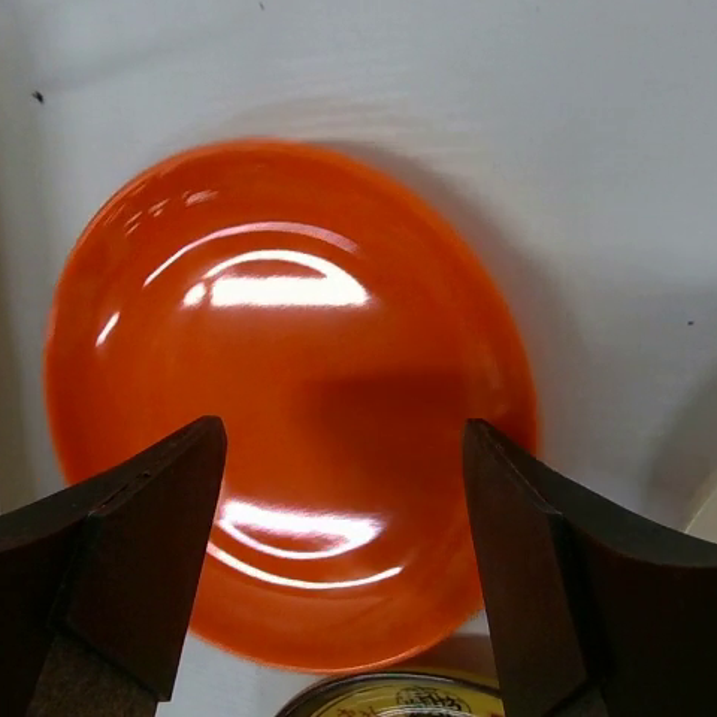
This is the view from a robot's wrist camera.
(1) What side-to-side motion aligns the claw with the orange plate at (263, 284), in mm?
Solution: left 23 mm
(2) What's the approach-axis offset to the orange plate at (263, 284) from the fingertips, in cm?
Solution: about 4.1 cm
